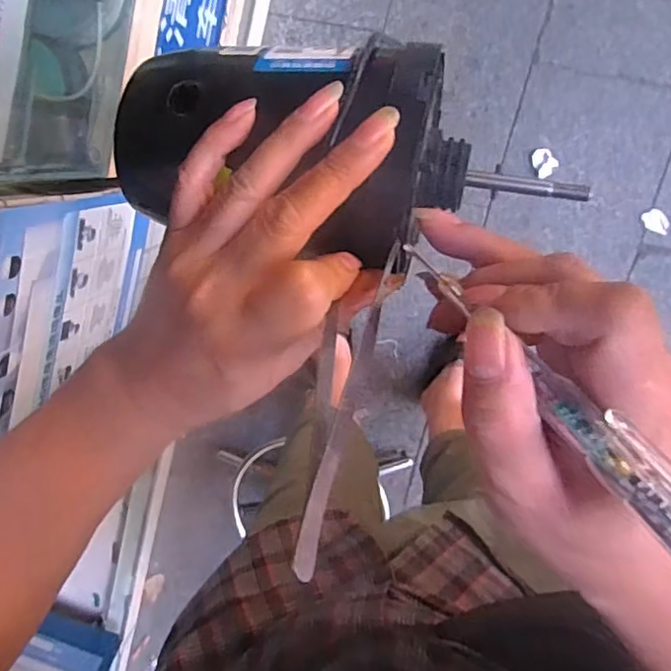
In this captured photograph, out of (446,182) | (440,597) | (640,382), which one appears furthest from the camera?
(440,597)

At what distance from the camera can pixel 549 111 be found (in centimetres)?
131.0

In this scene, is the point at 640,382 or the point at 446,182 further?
the point at 446,182

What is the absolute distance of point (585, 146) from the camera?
1.336m

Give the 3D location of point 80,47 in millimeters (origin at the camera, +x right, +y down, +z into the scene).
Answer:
(-290, -328, 589)

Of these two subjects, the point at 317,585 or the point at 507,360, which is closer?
the point at 507,360

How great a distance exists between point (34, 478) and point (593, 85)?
1.378 m

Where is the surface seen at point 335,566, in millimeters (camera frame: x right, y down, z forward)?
(-8, 207, 586)

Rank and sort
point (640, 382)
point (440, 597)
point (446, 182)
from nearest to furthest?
point (640, 382)
point (446, 182)
point (440, 597)

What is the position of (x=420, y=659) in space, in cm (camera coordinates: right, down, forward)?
(4.4, 18.3, 38.4)

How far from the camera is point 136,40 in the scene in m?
0.637

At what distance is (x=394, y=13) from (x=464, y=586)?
1163 mm

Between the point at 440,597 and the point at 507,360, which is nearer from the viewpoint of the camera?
the point at 507,360

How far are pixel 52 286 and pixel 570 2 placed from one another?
1230 mm

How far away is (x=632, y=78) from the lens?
129.4 centimetres

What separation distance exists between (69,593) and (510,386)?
157.5 cm

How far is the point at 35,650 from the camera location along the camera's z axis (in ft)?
4.489

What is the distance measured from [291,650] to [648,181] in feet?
4.209

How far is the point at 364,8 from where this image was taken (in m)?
1.250

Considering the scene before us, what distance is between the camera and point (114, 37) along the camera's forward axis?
0.593 metres

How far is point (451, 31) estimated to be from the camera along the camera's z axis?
49.97 inches

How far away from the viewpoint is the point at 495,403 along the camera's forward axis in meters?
0.206

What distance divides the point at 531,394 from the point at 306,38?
1258 mm
